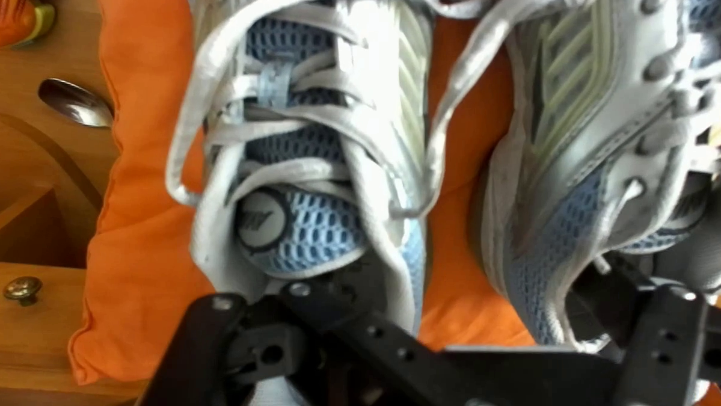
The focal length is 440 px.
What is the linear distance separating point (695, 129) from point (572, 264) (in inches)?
1.91

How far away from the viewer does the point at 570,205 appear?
13.4 centimetres

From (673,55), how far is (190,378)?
0.445 feet

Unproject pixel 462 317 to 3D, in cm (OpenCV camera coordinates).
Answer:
(6.2, 6.9, 26.5)

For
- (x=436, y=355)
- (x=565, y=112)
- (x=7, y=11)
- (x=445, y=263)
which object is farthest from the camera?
(x=7, y=11)

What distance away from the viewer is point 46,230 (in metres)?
0.471

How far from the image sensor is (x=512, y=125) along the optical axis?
189 millimetres

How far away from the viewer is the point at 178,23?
0.203m

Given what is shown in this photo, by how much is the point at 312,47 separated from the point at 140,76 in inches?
5.46

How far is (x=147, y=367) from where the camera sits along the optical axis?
262 mm

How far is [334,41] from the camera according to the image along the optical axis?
0.119m

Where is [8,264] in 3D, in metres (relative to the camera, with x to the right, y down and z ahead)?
(-0.267, 0.047, 0.343)

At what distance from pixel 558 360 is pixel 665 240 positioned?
0.073 meters

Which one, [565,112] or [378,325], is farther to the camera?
[565,112]

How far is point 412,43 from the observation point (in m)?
0.135

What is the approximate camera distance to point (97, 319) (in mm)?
264

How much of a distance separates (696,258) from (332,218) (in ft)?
0.445

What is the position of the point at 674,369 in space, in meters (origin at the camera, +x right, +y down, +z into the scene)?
(0.057, 0.030, 0.079)

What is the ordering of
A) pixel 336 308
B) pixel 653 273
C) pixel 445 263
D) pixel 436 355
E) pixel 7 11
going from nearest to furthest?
pixel 436 355
pixel 336 308
pixel 653 273
pixel 445 263
pixel 7 11

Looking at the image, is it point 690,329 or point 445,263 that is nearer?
point 690,329

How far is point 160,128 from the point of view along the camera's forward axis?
22.8 cm

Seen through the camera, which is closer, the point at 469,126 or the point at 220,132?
the point at 220,132

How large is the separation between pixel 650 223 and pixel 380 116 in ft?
0.248
